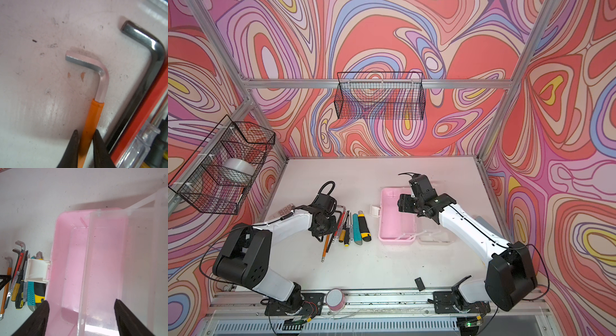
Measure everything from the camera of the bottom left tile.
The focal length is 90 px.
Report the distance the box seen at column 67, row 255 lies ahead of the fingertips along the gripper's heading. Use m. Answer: 0.181
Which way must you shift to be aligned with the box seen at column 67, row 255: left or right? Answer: left
